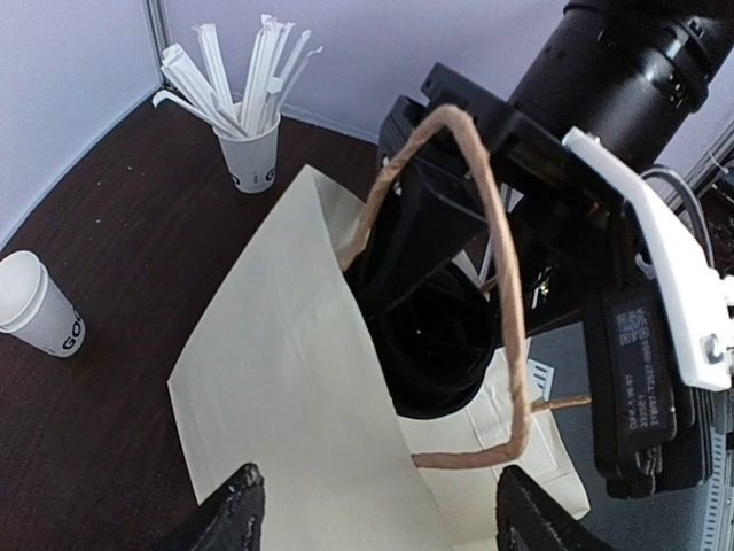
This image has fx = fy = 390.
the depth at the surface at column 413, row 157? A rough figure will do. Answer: ~4 inches
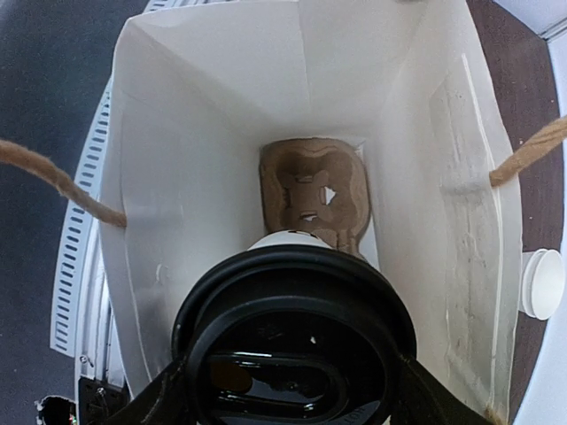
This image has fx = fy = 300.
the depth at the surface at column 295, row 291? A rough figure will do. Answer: ~3 inches
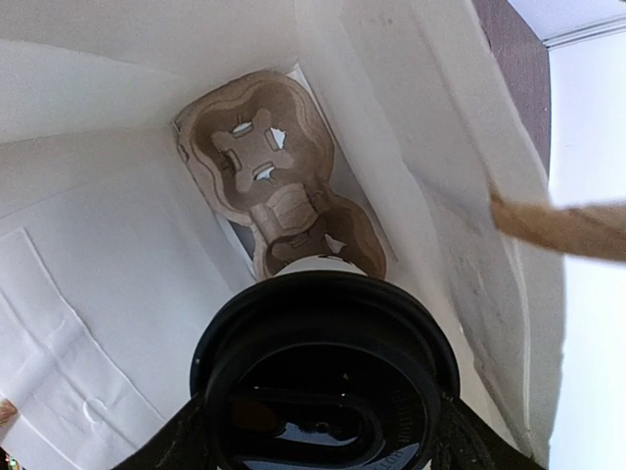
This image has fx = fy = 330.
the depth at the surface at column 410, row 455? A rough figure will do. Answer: ~3 inches
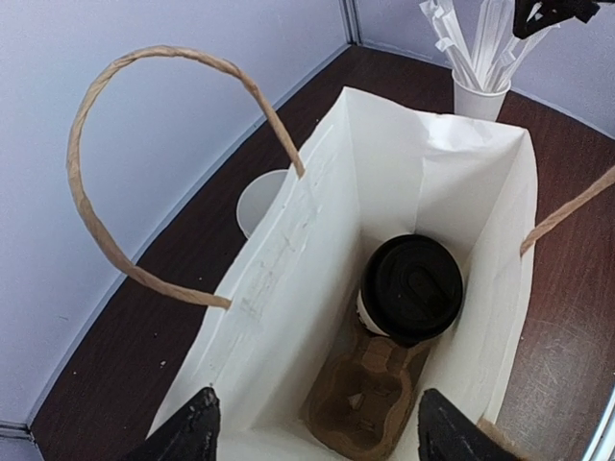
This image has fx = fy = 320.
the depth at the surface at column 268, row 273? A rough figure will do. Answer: ~6 inches
